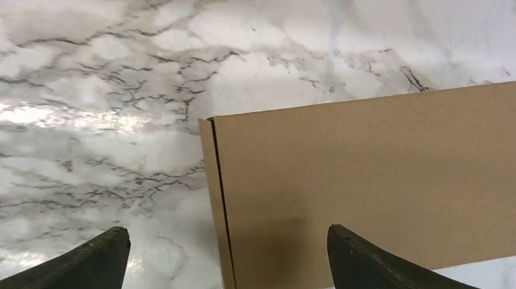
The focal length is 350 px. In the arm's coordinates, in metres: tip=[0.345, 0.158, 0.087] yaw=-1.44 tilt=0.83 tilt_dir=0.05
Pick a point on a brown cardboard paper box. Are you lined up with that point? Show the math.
Brown cardboard paper box: pixel (419, 171)
Where the gripper would land if lowered vertically: (224, 229)
Error right in the image ≈ 0.095 m
Error up in the image ≈ 0.027 m
Image right, in the arm's axes = (cos(yaw), sin(yaw)) = (cos(-1.44), sin(-1.44)) = (0.130, -0.991)
Image up, in the arm's axes = (-sin(yaw), cos(yaw)) = (0.991, 0.130)
Move = error right × image right + error up × image up = 0.095 × (0.130, -0.991) + 0.027 × (0.991, 0.130) = (0.039, -0.091) m
New position = tip + move = (0.345, 0.158) + (0.039, -0.091) = (0.384, 0.067) m
Length of the move = √(0.039² + (-0.091)²) = 0.099 m
Lined up (within 0.02 m)? 0.099 ≥ 0.02, so no
